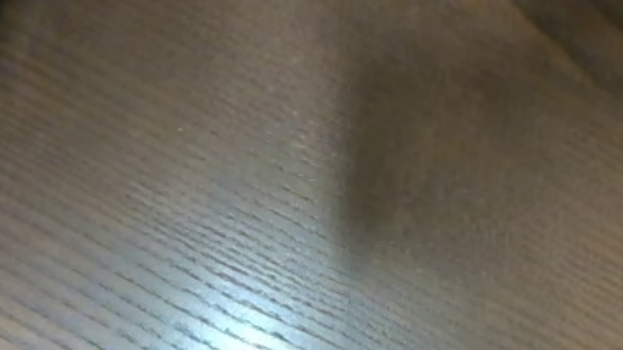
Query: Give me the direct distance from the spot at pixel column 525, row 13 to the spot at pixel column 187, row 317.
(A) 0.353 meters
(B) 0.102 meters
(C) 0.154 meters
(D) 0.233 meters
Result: C
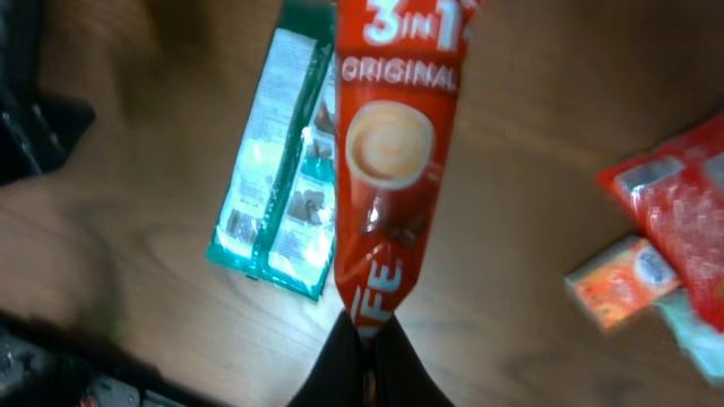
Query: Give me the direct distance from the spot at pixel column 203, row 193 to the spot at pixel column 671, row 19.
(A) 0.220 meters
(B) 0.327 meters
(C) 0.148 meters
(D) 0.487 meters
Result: D
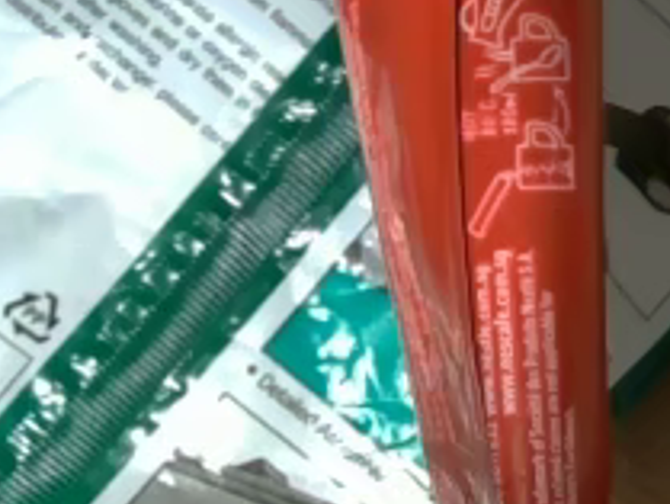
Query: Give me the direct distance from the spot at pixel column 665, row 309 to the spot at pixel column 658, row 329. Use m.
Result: 0.004 meters
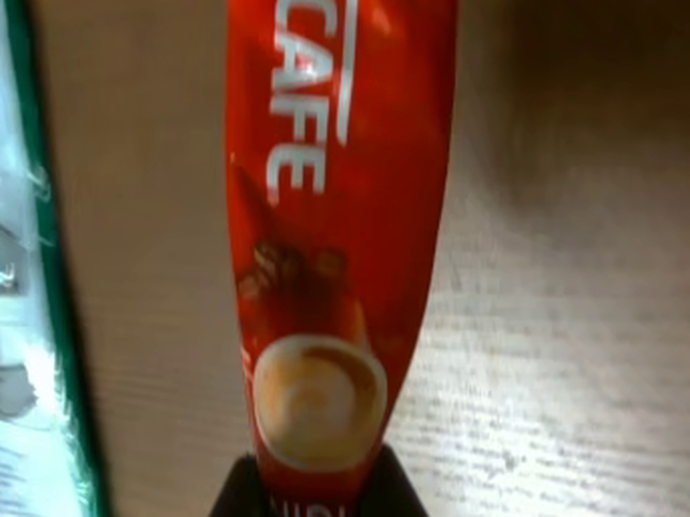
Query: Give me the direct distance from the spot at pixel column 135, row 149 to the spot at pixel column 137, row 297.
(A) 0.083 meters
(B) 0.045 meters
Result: B
